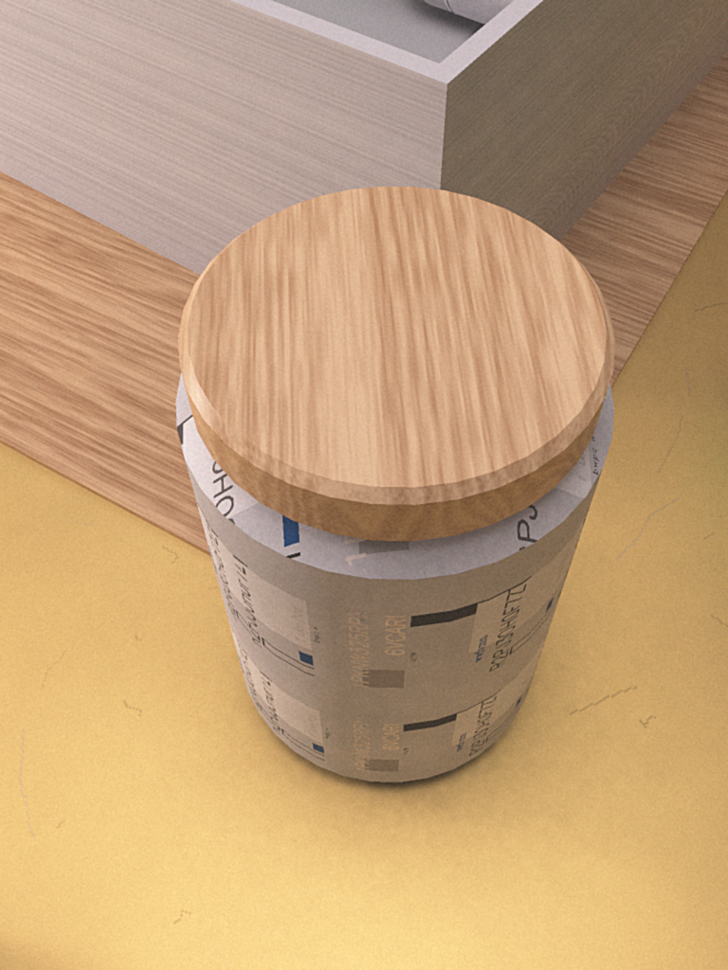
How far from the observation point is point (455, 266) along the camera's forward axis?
0.181 metres

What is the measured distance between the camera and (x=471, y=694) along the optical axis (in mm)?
215

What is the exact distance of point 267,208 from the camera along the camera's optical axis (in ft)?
1.055

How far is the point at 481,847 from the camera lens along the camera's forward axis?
0.251 metres

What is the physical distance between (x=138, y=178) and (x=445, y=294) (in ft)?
0.722

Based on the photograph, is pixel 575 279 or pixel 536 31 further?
pixel 536 31

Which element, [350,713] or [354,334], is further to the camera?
[350,713]

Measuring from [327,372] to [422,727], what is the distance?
0.098 meters

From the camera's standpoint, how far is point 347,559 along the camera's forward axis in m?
0.164

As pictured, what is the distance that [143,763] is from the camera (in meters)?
0.265

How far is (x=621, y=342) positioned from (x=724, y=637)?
0.397 ft

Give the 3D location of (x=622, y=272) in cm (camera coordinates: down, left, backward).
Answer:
(-8.4, -10.2, -37.6)

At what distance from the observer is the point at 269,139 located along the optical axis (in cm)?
29.7

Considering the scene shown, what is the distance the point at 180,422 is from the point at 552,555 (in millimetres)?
76

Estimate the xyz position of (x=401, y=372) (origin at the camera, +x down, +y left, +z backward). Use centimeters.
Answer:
(-2.0, -0.7, -16.5)

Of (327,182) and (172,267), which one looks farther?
(172,267)

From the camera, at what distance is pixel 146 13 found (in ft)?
0.955
